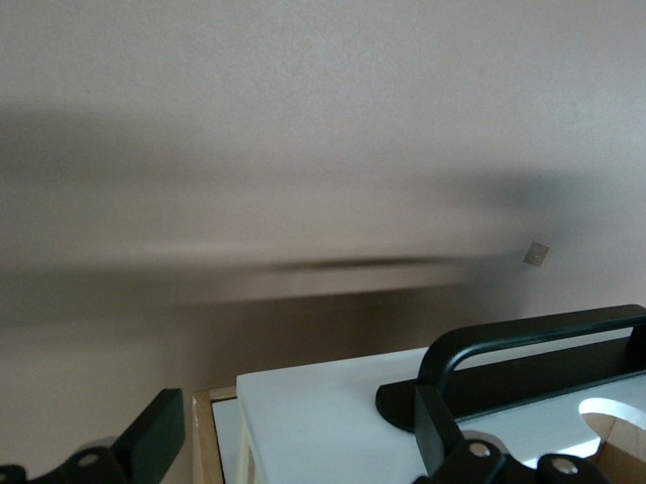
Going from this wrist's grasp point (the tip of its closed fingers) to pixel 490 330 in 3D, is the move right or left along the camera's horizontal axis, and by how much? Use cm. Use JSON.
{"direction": "right", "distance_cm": 8.7}

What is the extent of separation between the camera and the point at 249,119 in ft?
0.82

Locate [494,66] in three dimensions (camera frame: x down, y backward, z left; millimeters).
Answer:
(-142, -304, -132)

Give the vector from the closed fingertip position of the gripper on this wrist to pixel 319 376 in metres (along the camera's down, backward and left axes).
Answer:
(0.002, -0.028, -0.007)

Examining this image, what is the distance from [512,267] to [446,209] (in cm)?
11.9

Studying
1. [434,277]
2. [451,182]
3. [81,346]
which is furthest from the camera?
[434,277]

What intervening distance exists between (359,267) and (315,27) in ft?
0.59

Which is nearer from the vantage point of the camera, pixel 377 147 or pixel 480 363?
pixel 480 363

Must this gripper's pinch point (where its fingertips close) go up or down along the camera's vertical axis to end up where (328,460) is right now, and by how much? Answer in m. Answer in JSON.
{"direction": "down", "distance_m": 0.021}

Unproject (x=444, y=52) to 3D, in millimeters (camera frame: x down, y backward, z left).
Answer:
(-142, -284, -87)

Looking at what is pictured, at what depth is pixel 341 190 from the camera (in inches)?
11.56

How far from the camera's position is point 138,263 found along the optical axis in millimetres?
256

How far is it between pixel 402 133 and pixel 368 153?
1.21 inches

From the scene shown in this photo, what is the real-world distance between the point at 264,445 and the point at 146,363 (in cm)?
16.8

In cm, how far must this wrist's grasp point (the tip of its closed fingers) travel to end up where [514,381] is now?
11.0

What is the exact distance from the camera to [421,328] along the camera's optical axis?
14.95 inches

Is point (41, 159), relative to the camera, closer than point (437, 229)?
Yes

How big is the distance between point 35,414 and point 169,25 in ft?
0.88

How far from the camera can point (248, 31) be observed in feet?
0.76

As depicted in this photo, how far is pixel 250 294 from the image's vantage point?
296mm

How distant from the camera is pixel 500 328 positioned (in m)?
0.19

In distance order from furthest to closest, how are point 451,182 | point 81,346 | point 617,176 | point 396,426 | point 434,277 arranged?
point 617,176 > point 434,277 > point 451,182 > point 81,346 > point 396,426

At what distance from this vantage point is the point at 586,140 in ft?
1.22

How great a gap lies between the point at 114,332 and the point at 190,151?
0.14 meters

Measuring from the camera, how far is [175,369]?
0.966 ft

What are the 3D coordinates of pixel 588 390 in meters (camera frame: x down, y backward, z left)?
(0.075, -0.202, -0.137)
